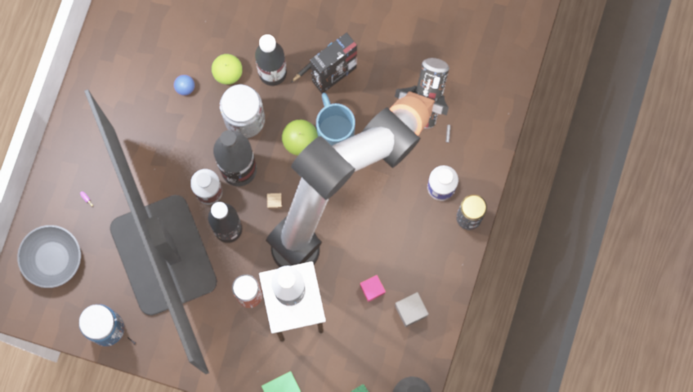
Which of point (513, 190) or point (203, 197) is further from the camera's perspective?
point (513, 190)

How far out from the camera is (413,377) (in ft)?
9.79

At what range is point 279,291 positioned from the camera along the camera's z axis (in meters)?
2.78

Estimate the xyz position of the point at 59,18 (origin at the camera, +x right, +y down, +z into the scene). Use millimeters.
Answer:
(-588, -364, 3169)

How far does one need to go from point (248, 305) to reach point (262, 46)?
529mm

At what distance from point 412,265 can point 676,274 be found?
1203 millimetres

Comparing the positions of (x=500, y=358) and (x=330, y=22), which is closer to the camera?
(x=330, y=22)

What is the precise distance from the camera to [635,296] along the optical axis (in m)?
4.15

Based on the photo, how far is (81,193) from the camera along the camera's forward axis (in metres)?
3.24

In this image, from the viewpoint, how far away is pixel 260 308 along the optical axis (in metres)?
3.20

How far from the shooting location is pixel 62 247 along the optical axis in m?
3.22

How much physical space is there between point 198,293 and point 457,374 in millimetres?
1124

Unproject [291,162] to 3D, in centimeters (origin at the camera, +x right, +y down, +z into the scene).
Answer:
(-11.6, -7.1, 325.8)

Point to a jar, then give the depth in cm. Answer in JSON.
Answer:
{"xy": [101, 325], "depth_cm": 306.1}

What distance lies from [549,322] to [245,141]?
0.71 metres

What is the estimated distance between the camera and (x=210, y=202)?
3225 mm

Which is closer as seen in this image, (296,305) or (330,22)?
(296,305)

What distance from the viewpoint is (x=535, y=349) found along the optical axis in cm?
323.3
